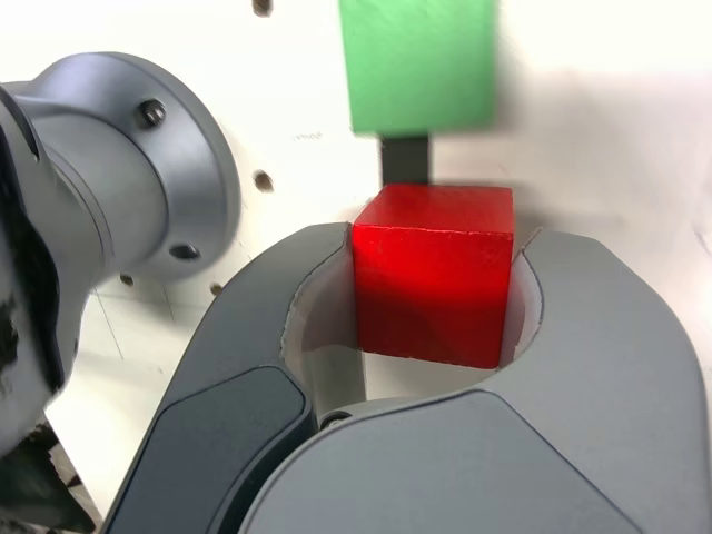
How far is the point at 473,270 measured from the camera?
10.5 cm

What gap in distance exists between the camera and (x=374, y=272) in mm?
113

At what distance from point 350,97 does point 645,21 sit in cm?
9.1

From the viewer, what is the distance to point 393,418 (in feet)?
0.20

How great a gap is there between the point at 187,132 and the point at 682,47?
6.73 inches

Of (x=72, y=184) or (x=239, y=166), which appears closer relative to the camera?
(x=72, y=184)

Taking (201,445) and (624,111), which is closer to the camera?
(201,445)

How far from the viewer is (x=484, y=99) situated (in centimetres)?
11.3

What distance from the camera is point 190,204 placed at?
7.18 inches

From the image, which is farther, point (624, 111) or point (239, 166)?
point (239, 166)

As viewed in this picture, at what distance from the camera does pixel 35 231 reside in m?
0.13

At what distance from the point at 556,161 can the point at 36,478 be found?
5.134 ft

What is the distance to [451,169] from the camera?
0.538 ft

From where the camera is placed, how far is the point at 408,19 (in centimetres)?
10.9

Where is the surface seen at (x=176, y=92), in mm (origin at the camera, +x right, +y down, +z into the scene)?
(-70, -69, 171)

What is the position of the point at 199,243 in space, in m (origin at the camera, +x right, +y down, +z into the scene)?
(-0.069, -0.011, 0.194)

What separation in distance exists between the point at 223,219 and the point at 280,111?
0.05m
